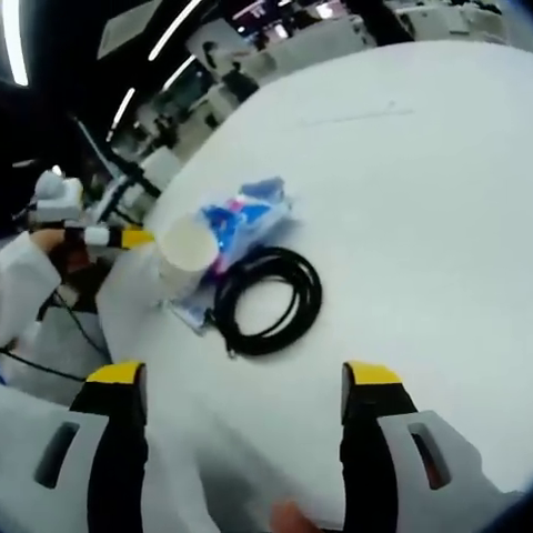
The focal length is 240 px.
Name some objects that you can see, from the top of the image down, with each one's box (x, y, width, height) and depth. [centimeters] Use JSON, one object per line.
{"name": "blue plastic package", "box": [201, 178, 90, 98], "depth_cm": 24.0}
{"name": "white paper cup", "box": [155, 217, 64, 83], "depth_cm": 24.2}
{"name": "coiled black cable", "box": [209, 248, 113, 108], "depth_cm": 22.4}

